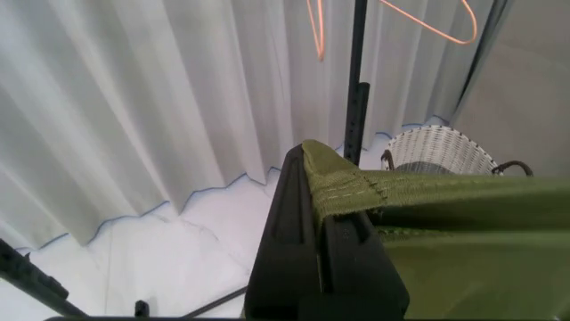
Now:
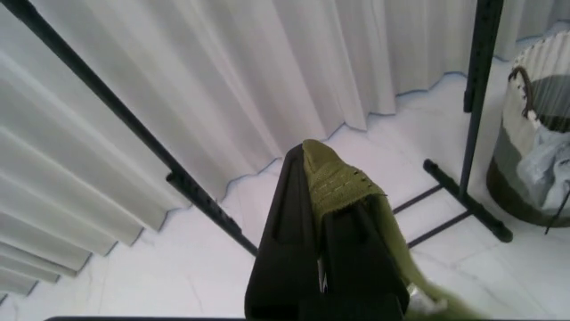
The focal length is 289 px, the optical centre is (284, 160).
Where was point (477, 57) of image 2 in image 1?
[350, 135]
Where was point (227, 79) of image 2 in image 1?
[113, 107]
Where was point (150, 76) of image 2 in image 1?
[4, 83]
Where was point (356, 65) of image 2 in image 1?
[260, 119]
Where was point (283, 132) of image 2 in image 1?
[176, 174]
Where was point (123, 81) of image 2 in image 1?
out of view
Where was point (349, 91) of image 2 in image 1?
[251, 143]
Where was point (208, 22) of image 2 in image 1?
[95, 41]
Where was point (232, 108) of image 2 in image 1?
[117, 139]
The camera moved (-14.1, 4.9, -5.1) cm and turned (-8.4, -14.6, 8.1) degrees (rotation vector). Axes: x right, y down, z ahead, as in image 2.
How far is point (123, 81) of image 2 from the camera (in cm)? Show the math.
Match in image 1: out of view, so can't triangulate
Estimated depth ≈ 101.6 cm
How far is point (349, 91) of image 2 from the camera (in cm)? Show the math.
Match in image 1: (251, 143)
Lens distortion: small
Corrected for the turn = (251, 143) rotated by (8.4, 14.6, -8.1) degrees = (320, 99)
Shift in x = 320 − 349 = -29 px
Pixels from centre = 320 − 284 = 36 px
Depth = (focal length × move right − pixels from centre × move ahead) ÷ shift = (289 × (-14.1) − 36 × (-5.1)) ÷ (-29) = (-4074.9 − (-183.6)) ÷ (-29) = -3891.3 ÷ (-29) = 134.2 cm
